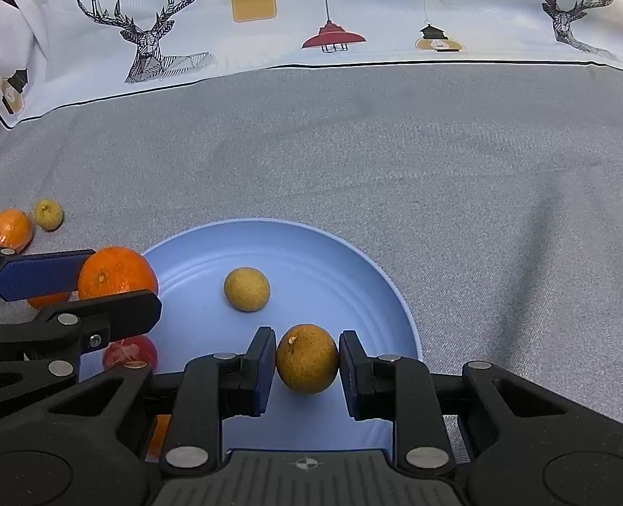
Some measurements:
In three-dimensional space, how far apart are the spot at (508, 387) and the spot at (240, 108)? (in millimeters) No need to be exact. Answer: 381
Along the viewing direction, how far away is the spot at (240, 108)? (in millimeters) No need to be exact. Answer: 398
Distance of the spot at (591, 202) from the lens? (in millimeters) No need to be exact. Answer: 295
